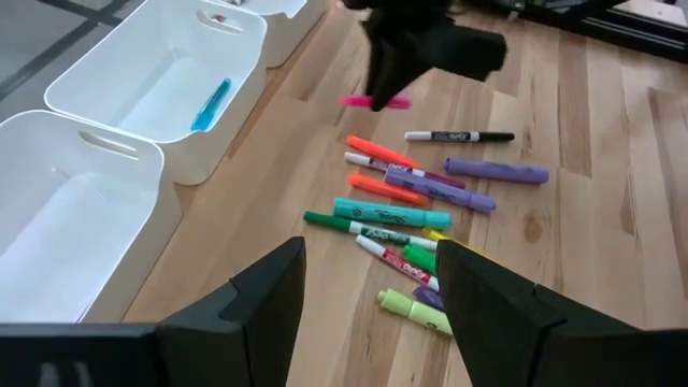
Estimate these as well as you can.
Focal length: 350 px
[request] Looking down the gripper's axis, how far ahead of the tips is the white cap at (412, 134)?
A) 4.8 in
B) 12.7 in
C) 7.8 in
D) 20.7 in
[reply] B
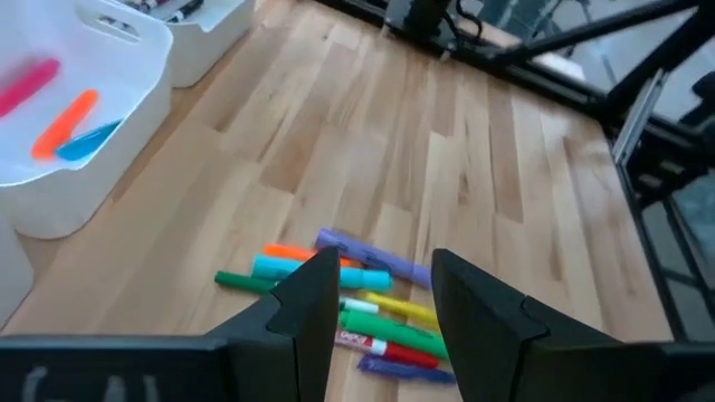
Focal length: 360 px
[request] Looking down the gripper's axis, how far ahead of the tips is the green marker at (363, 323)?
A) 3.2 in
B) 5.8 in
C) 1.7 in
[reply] B
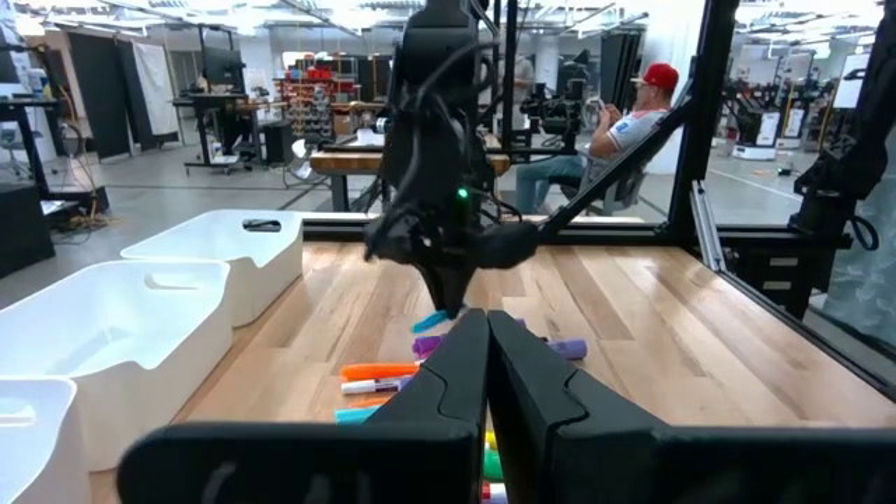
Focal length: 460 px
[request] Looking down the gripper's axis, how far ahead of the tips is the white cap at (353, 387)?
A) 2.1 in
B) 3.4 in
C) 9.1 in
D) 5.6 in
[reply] C
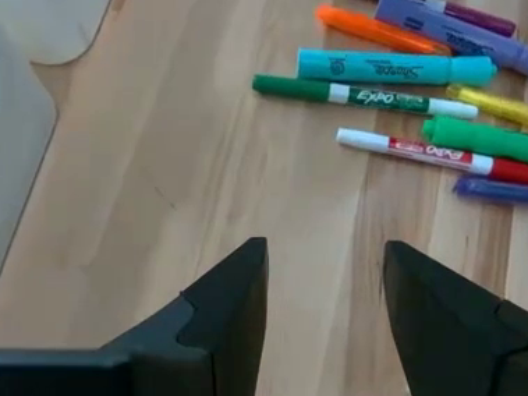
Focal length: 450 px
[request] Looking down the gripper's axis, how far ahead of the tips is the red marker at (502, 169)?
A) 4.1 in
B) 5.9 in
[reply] B
